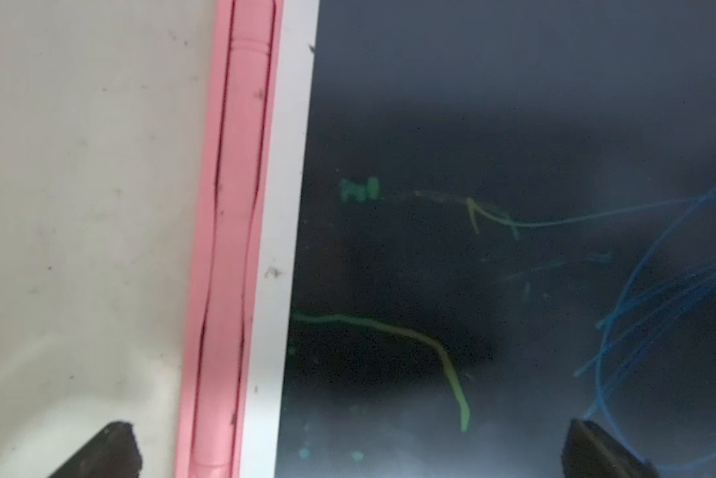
Horizontally, the pink stylus falls on this side of the gripper in the photo: left
Gripper direction (vertical, image) to get closer to the pink stylus: up.
Horizontally in the image, the pink stylus is, relative to the writing tablet, to the left.
Vertical direction in the photo, the writing tablet to the pink stylus: down.
